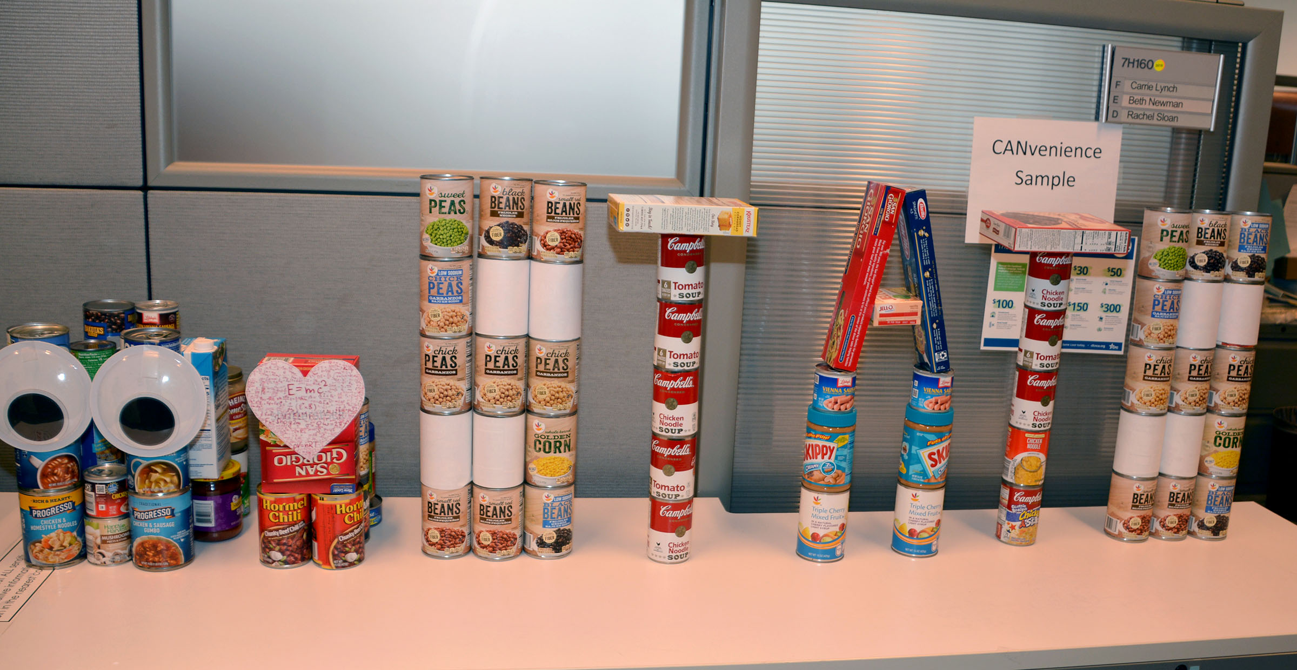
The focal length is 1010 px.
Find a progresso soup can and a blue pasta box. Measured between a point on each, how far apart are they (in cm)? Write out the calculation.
Progresso soup can: pixel (52, 526), depth ≈ 141.4 cm
Blue pasta box: pixel (924, 281), depth ≈ 156.6 cm
Offset across the image ≈ 130.4 cm
Depth offset = 156.6 − 141.4 = 15.2 cm
Distance = √(offset across the image² + depth offset²) = √(130.4² + 15.2²) = 131.3 cm
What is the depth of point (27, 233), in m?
1.604
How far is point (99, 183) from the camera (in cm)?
160.6
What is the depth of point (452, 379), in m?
1.481
